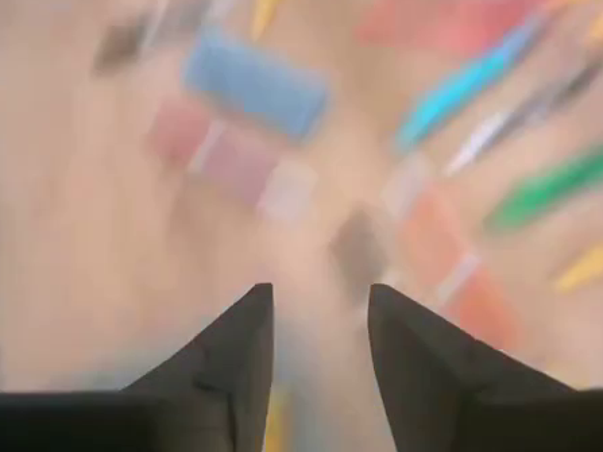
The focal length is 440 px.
Operator: Along the viewing direction, how far away is point 130,66?
Robot: 37.1 centimetres
Operator: Along the viewing direction, how far away is point 398,389?
Robot: 8.6 centimetres
Operator: Along the viewing direction, how far away is point 20,209?
Robot: 32.2 centimetres
Operator: Along the viewing direction, how far away is point 363,302?
Robot: 28.6 centimetres
Operator: Along the viewing direction, how far away is point 475,217?
Robot: 30.6 centimetres
